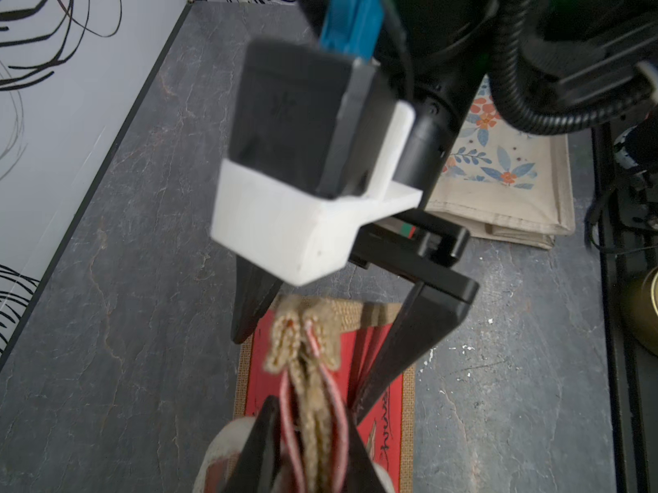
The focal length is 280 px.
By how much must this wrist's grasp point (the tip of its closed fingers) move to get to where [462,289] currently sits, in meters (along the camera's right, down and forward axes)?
(0.062, -0.035, 0.023)

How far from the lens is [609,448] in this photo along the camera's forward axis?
0.963ft

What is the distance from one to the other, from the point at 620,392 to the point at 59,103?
787mm

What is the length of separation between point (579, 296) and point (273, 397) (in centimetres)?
40.0

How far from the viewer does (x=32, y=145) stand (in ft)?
1.172

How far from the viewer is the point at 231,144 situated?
6.4 centimetres

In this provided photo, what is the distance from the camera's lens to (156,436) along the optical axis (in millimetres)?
300

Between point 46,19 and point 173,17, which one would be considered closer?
point 46,19

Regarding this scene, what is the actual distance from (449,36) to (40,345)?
0.531 meters

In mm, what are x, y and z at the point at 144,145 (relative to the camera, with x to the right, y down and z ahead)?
(-312, -160, 441)

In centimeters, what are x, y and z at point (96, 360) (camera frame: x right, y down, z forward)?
(-30.0, 13.9, 32.9)

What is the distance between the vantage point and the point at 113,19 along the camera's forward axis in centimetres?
43.9

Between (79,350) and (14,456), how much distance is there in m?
0.124

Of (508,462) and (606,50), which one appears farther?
(508,462)

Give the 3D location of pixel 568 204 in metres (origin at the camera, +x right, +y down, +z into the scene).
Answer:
(0.266, -0.044, 0.334)

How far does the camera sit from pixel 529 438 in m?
0.296

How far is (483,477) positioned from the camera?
0.939ft

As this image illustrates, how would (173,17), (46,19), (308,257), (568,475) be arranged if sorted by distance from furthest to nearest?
(173,17), (46,19), (568,475), (308,257)

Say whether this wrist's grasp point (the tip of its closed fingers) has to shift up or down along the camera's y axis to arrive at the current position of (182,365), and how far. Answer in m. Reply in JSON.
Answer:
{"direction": "down", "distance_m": 0.087}

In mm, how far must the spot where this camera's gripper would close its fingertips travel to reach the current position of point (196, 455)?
296

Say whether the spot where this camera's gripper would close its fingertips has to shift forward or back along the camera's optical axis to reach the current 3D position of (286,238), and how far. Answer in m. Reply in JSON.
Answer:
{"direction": "back", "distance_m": 0.033}

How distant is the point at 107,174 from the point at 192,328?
295mm

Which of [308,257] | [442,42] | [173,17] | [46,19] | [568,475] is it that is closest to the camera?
[308,257]

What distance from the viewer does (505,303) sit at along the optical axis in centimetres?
34.1

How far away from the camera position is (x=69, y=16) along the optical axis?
37.7 centimetres

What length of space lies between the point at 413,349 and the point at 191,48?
2.078 feet
